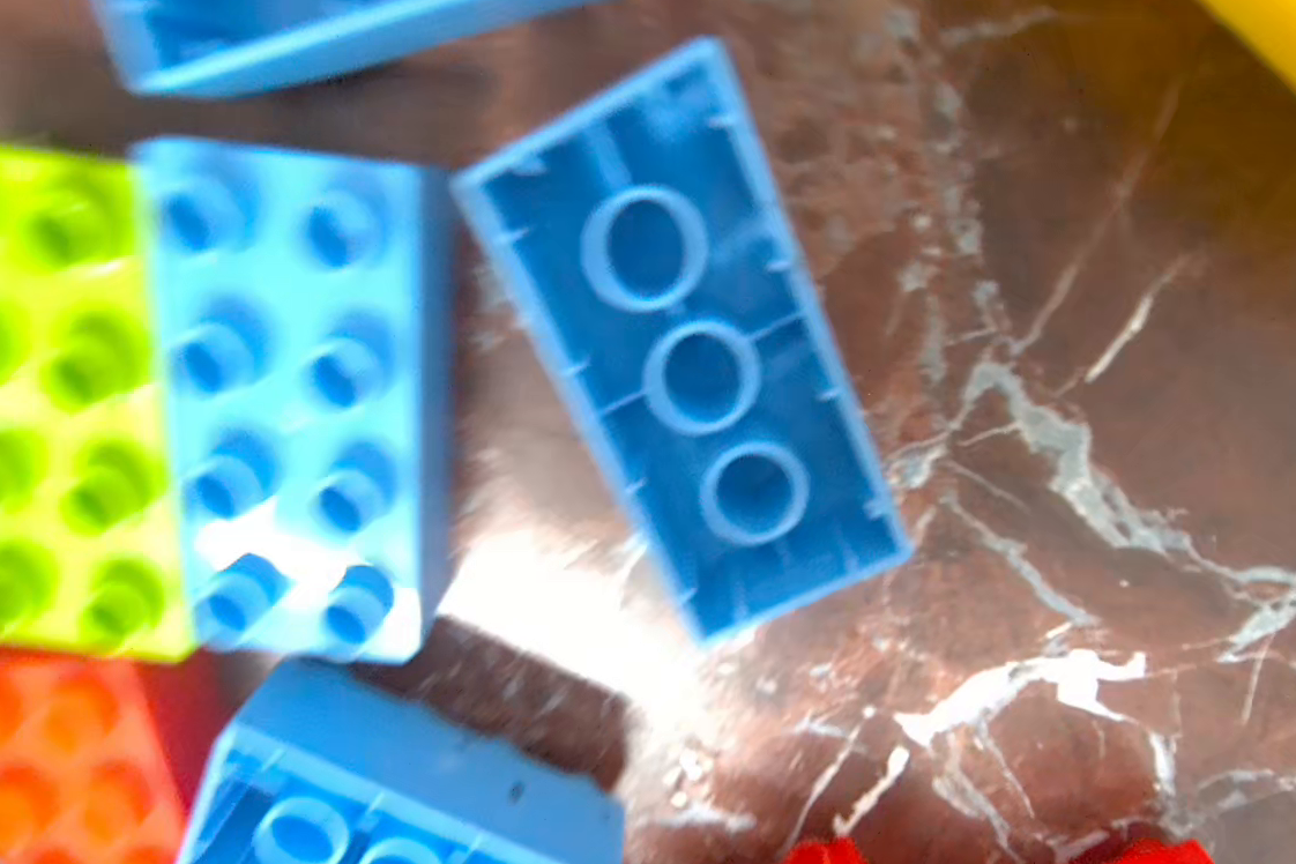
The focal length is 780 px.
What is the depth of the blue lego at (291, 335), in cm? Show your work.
True size ≈ 6.3 cm
Edges: (291, 153), (291, 652)
Size in pixels = 652 - 153 = 499 px
Depth = focal length × true size / size in pixels = 780 × 6.3 / 499 = 9.8 cm
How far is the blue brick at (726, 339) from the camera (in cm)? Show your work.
True size ≈ 3.2 cm
Edges: (578, 420), (813, 292)
Size in pixels = √((813 - 578)² + (420 - 292)²) = 268 px
Depth = focal length × true size / size in pixels = 780 × 3.2 / 268 = 9.3 cm
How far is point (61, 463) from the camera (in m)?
0.10
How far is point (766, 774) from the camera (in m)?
0.14
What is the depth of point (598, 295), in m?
0.10
